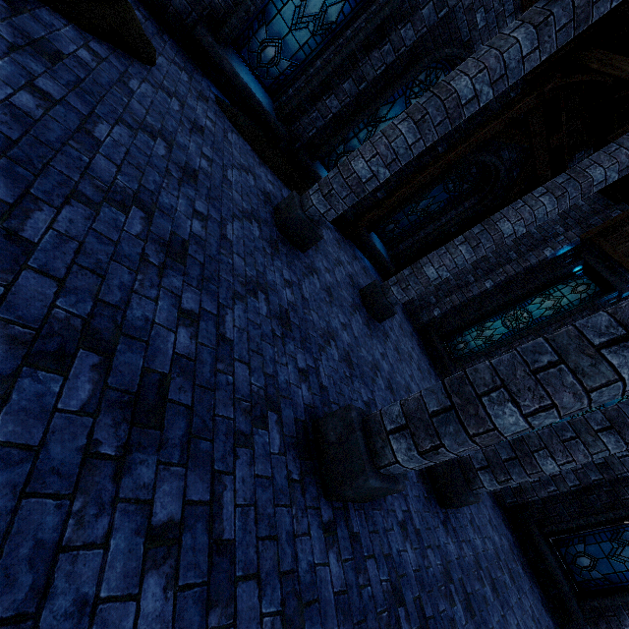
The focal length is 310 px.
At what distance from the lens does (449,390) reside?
258 cm

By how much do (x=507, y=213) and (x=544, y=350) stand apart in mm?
5110

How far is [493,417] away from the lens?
2.31m

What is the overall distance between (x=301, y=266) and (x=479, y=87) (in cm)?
349

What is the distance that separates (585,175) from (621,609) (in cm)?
873

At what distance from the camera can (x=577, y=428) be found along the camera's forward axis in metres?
4.30

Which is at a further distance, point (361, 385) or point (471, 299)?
point (471, 299)

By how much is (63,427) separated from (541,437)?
548cm

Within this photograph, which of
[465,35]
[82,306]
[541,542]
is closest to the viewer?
[82,306]

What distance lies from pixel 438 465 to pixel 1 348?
5457 millimetres

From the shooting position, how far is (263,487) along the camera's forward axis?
2289mm

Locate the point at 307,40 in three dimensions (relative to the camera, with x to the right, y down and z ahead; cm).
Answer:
(-16, -587, 674)

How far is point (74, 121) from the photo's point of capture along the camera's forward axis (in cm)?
265

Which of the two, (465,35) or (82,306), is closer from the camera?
(82,306)

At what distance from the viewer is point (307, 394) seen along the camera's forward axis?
3.41m

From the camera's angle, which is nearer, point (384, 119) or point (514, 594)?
point (514, 594)

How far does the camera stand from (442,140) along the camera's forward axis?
27.7 feet

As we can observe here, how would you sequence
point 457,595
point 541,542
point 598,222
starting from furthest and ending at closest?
1. point 598,222
2. point 541,542
3. point 457,595

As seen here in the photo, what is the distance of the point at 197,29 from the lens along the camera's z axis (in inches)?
227

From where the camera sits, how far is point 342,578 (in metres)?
2.46

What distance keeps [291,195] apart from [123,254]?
3.66 m

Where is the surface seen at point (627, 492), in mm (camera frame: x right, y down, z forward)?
(7057, 4021, 7090)

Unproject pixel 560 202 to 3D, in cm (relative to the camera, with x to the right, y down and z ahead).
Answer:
(468, -212, 597)
